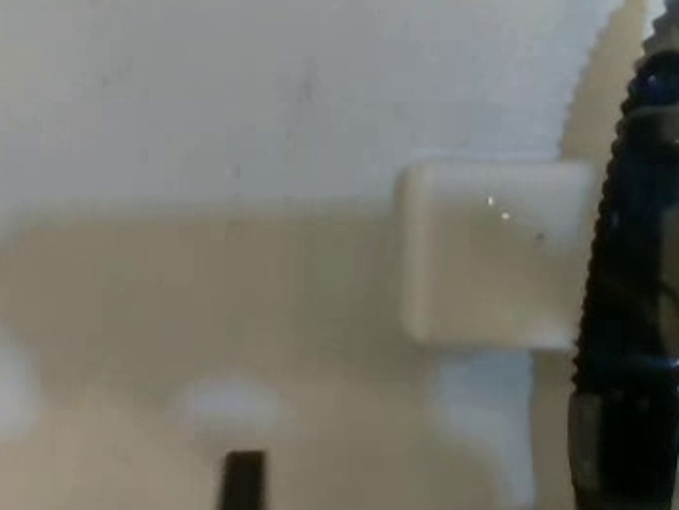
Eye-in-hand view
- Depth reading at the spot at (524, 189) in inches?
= 7.8
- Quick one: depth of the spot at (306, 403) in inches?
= 8.5
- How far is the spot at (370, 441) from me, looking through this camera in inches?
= 8.4
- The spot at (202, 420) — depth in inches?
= 8.5
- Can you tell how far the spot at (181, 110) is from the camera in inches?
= 8.5
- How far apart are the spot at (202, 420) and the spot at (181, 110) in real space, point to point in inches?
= 2.3
